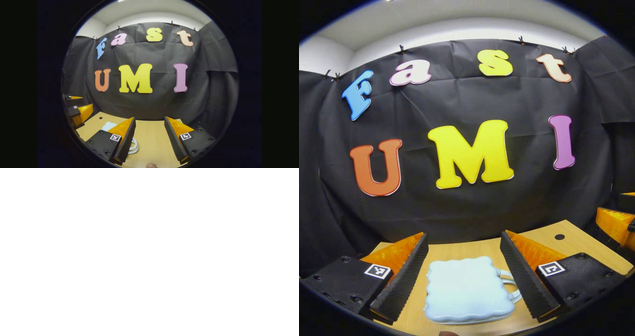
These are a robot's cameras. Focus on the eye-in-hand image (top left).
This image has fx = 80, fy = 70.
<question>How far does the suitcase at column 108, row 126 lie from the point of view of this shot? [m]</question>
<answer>0.578 metres</answer>
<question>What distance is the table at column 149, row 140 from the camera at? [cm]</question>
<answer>44.8 centimetres</answer>
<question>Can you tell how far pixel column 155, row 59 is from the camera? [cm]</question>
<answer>70.2 centimetres</answer>
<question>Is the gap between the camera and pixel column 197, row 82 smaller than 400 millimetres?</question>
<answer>no</answer>
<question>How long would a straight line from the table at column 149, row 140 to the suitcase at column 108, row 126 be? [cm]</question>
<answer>46.1 centimetres</answer>
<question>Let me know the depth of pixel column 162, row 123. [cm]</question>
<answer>69.7 centimetres</answer>
